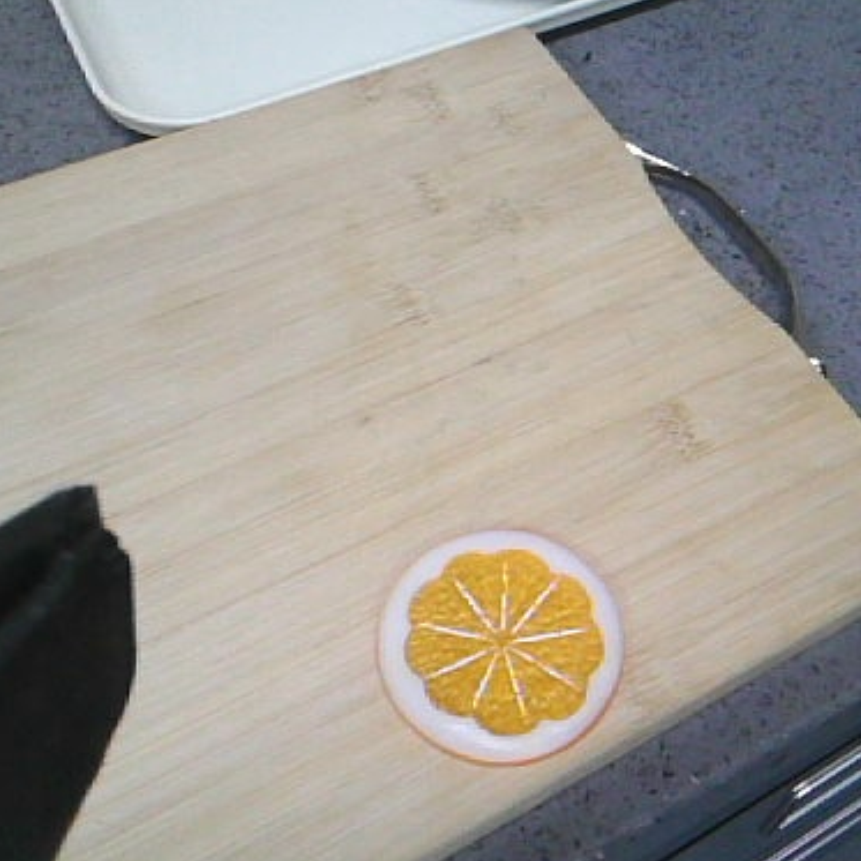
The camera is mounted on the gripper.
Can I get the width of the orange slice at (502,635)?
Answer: Something like 58 millimetres.
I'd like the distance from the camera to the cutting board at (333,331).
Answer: 331 millimetres from the camera.
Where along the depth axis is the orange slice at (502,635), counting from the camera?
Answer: About 273 millimetres from the camera.
